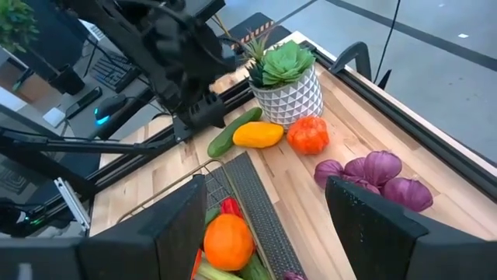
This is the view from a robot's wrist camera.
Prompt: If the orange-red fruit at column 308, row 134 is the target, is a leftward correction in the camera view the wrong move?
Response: yes

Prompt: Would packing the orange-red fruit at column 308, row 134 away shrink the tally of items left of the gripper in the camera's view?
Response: no

